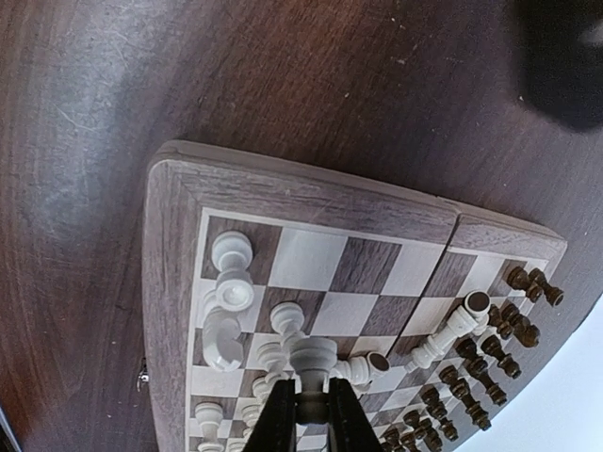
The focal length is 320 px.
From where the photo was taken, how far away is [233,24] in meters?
0.111

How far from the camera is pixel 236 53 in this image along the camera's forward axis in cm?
11.7

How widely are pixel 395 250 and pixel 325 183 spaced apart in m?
0.051

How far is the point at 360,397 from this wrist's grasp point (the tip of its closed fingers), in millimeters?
142

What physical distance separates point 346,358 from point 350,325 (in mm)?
30

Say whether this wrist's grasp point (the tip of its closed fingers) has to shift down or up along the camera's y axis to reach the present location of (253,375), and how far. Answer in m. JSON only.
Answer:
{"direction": "down", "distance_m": 0.033}

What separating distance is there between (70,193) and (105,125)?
38 millimetres

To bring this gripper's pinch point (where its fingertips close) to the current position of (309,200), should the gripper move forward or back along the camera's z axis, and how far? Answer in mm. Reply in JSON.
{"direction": "forward", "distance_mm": 35}

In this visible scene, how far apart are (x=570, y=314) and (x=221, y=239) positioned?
0.461 m

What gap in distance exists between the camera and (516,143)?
171 millimetres

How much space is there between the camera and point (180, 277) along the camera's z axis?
0.130 metres

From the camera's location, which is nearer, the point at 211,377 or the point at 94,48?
the point at 94,48

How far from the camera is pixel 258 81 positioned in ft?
0.409

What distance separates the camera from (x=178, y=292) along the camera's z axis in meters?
0.134

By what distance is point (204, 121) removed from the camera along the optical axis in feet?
0.416

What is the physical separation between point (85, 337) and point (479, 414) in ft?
0.987

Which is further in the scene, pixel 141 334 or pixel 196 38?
pixel 141 334

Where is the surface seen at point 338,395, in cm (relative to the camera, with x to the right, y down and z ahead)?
(0.9, 4.7, 7.9)

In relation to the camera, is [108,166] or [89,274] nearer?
[108,166]

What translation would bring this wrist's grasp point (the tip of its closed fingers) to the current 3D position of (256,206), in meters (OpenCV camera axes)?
(-0.021, -0.061, 0.032)

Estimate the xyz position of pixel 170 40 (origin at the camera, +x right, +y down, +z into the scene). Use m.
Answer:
(-0.055, -0.075, 0.107)

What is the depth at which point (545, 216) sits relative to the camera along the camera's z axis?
21.1cm

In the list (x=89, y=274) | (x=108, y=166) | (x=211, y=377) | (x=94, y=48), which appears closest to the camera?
(x=94, y=48)

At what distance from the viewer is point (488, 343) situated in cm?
21.7

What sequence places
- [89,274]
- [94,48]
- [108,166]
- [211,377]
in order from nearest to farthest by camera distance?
[94,48]
[108,166]
[89,274]
[211,377]

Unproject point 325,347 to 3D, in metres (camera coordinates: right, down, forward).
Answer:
(0.006, 0.039, 0.096)

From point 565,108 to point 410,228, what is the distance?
6.51 inches
